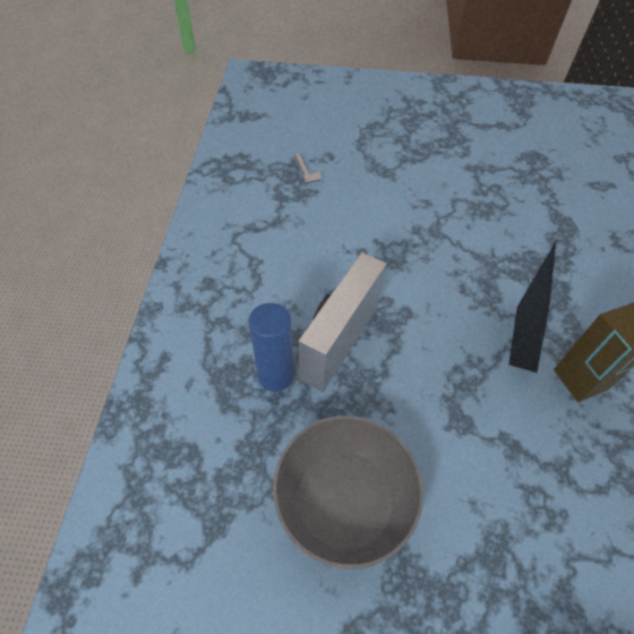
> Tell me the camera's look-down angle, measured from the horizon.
Roughly 56 degrees
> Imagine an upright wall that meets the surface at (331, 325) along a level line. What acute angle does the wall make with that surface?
Roughly 90 degrees
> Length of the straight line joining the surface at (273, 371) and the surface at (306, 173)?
Roughly 26 centimetres
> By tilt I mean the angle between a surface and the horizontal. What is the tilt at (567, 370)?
Roughly 90 degrees
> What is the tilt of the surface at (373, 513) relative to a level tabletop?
Roughly 0 degrees
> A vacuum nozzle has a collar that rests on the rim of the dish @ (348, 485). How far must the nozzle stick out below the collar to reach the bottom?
Roughly 3 centimetres
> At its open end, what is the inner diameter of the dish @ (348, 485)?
Roughly 10 centimetres
